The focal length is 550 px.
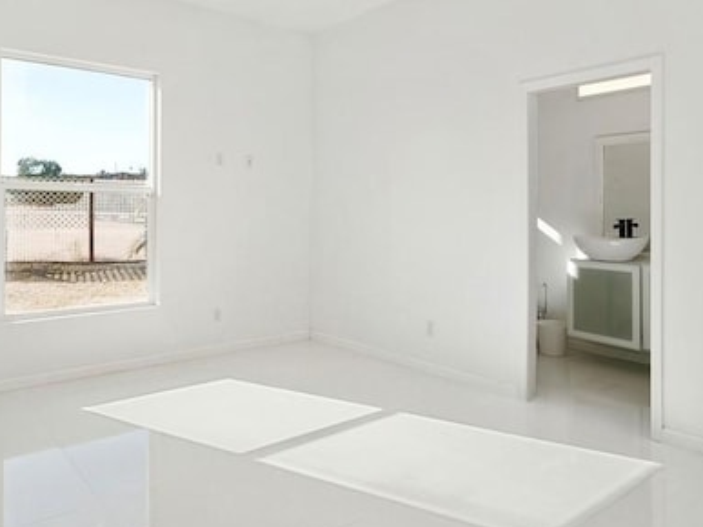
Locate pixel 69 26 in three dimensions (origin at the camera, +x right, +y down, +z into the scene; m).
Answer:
(-2.15, -1.80, 3.94)

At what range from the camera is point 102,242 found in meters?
4.35

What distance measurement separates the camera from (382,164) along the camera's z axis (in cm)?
485

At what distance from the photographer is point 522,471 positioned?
2.81 metres

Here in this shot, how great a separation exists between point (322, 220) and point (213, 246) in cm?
116

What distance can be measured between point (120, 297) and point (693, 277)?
4.02m

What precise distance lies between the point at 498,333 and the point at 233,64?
3270 mm

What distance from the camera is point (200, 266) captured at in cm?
485

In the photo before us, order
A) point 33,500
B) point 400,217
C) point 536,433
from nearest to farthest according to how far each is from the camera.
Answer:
1. point 33,500
2. point 536,433
3. point 400,217

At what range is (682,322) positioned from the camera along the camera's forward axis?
3.19 metres

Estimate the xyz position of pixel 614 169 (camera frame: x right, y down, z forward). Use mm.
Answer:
(2318, -842, 4944)

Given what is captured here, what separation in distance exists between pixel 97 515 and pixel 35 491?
420 millimetres

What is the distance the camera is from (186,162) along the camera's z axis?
15.3 feet

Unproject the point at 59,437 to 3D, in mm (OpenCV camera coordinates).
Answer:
(-1653, 968, 3122)

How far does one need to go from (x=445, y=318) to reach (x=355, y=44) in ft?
8.67

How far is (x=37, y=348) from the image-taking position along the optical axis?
4047 millimetres

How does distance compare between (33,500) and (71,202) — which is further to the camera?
(71,202)

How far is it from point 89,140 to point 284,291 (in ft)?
7.42

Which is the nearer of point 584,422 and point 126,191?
point 584,422

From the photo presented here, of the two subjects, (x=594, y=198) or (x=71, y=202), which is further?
(x=594, y=198)

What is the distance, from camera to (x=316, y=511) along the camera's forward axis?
2.42m

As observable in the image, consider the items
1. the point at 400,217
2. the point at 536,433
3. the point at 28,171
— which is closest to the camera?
the point at 536,433

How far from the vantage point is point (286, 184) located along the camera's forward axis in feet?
17.7
